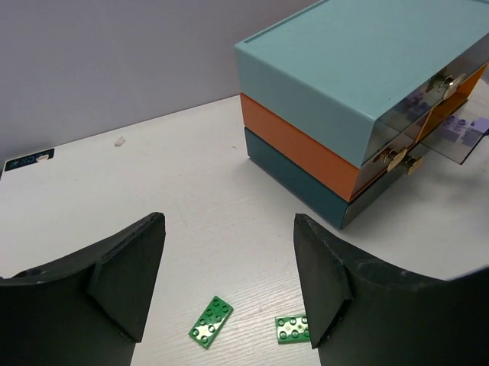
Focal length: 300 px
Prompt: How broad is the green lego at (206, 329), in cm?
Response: 3.2

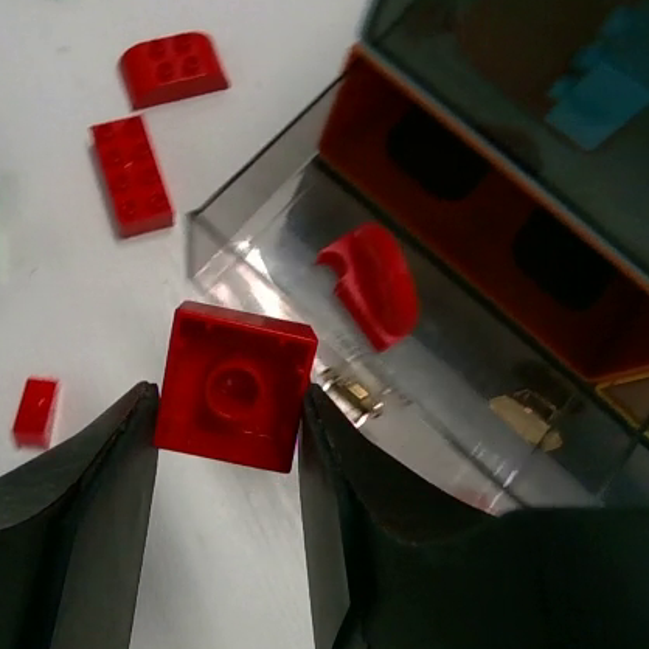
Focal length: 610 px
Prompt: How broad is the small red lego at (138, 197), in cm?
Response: 2.9

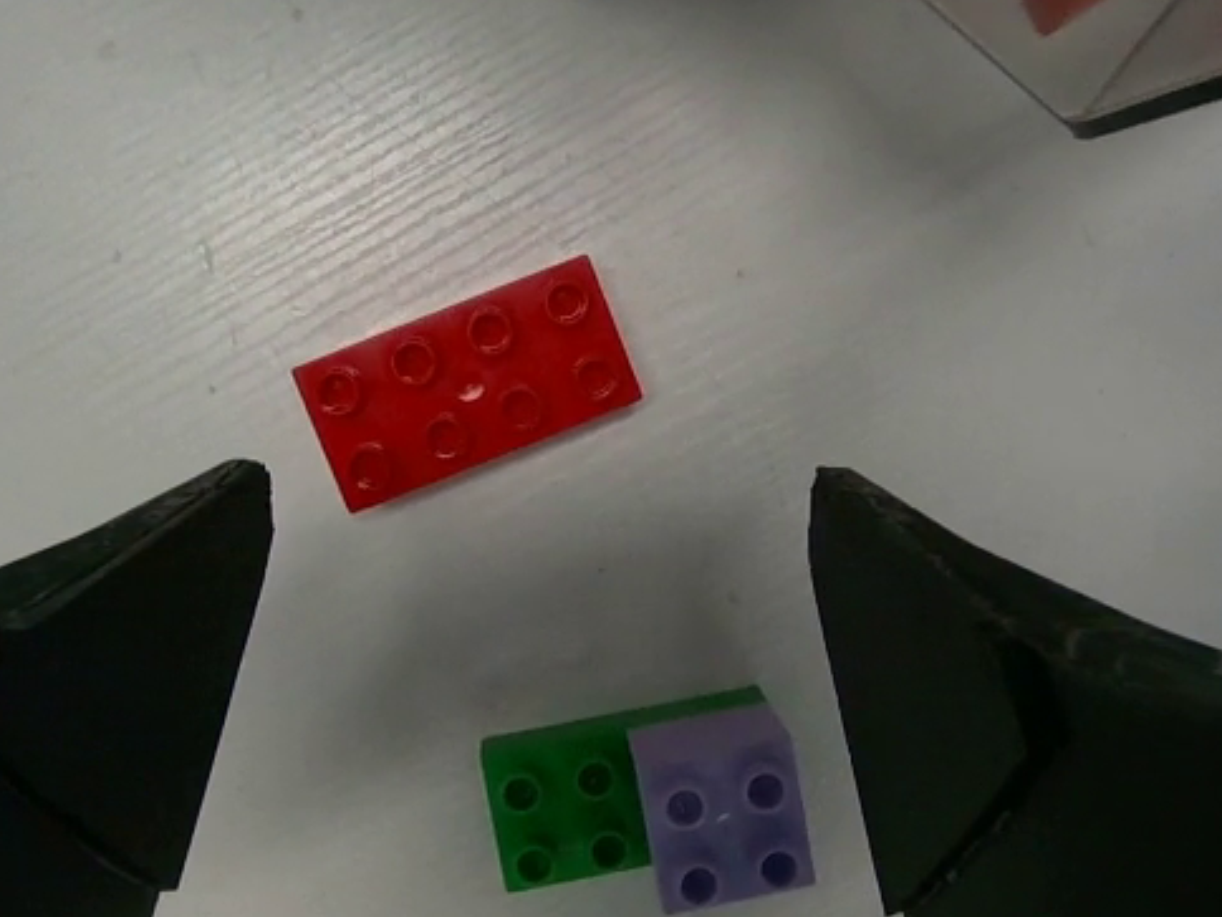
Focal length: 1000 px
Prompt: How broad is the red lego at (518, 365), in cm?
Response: 3.1

